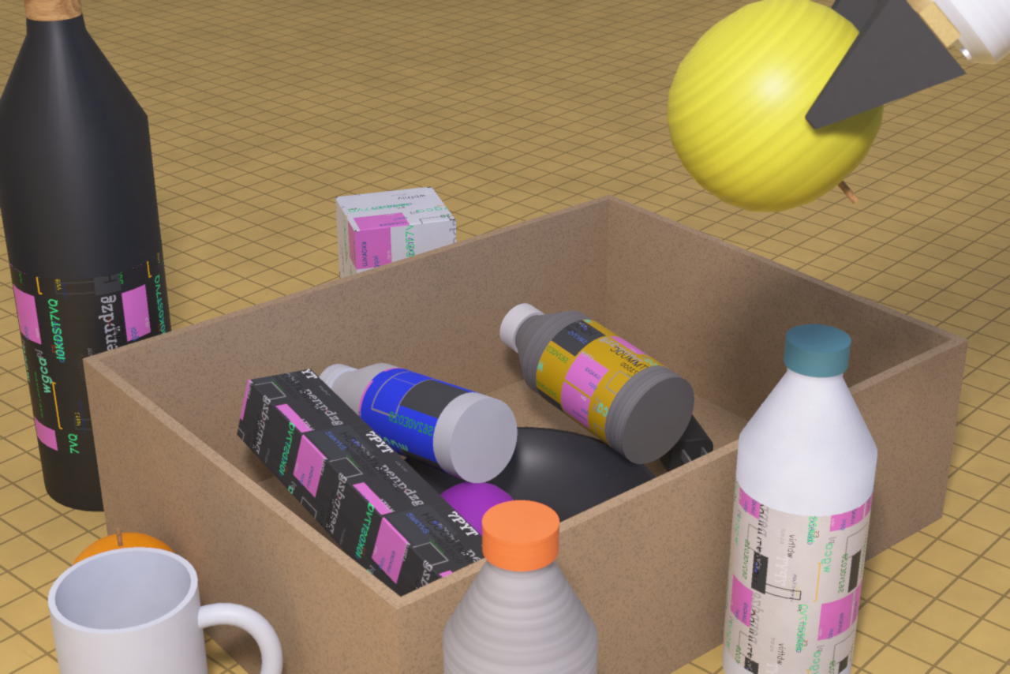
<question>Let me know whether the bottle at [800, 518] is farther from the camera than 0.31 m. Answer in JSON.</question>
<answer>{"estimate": true}</answer>
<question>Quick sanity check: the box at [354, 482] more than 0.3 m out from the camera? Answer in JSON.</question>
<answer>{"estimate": true}</answer>
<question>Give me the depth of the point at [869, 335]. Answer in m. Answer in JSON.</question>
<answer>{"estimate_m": 0.911}</answer>
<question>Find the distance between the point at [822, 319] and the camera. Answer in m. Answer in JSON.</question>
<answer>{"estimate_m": 0.938}</answer>
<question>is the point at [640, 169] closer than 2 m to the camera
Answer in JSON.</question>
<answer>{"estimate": true}</answer>
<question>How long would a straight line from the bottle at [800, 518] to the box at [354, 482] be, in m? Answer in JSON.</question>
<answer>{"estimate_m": 0.226}</answer>
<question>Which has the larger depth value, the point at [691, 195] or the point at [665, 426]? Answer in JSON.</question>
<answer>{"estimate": "point at [691, 195]"}</answer>
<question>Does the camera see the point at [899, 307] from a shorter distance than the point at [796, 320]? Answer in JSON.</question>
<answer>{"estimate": false}</answer>
